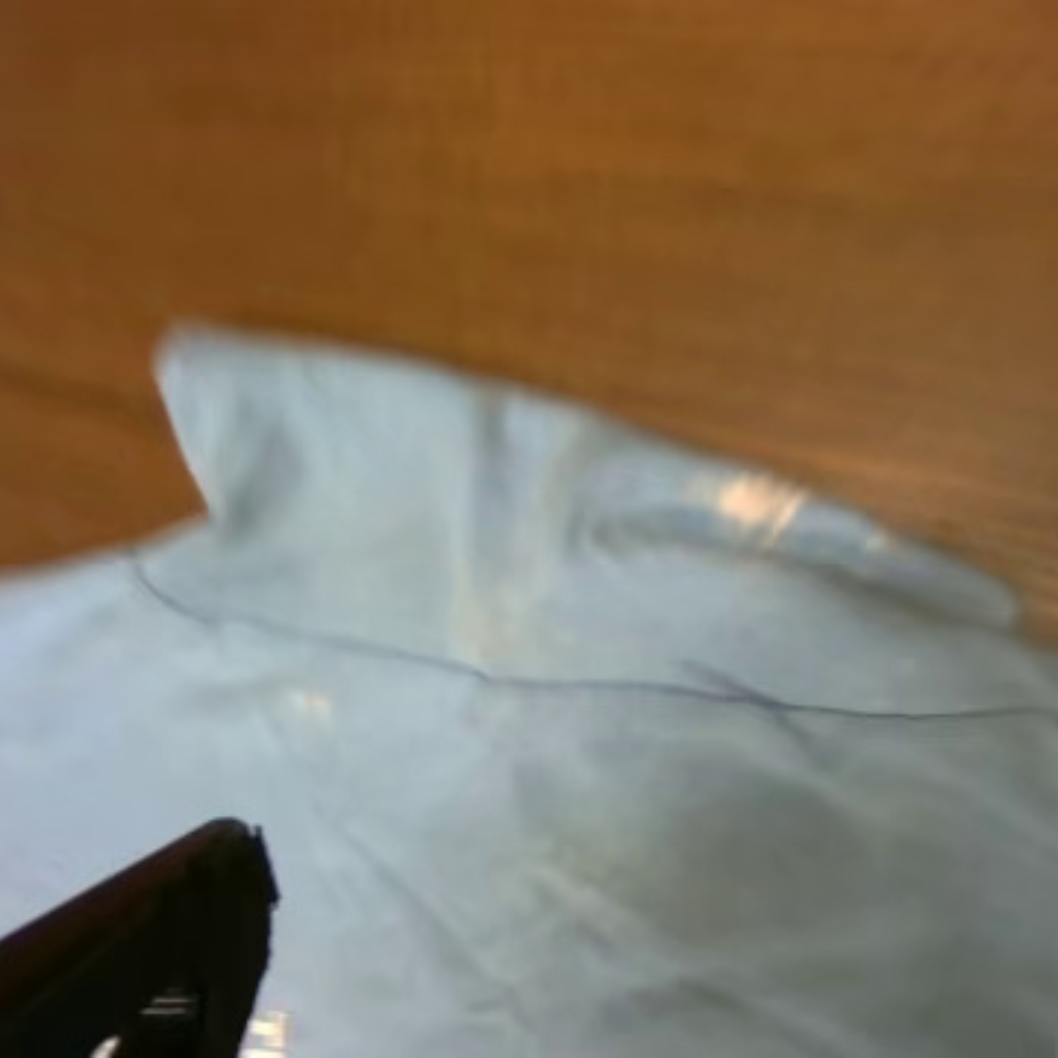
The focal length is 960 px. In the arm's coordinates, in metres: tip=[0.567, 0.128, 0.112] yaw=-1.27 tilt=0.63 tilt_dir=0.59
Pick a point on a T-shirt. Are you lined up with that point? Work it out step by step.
T-shirt: pixel (662, 762)
Going straight down, the gripper lands at: (776, 781)
Offset right in the picture ≈ -0.025 m
Offset up in the picture ≈ 0.004 m
Picture right, in the arm's axes = (cos(yaw), sin(yaw)) = (cos(-1.27), sin(-1.27)) = (0.296, -0.955)
Picture up, in the arm's axes = (-sin(yaw), cos(yaw)) = (0.955, 0.296)
Move = offset right × picture right + offset up × picture up = -0.025 × (0.296, -0.955) + 0.004 × (0.955, 0.296) = (-0.004, 0.025) m
Goal = tip + move = (0.567, 0.128) + (-0.004, 0.025) = (0.563, 0.153) m
Distance to move = √((-0.004)² + 0.025²) = 0.025 m
Lined up (within 0.02 m)? 0.025 ≥ 0.02, so no
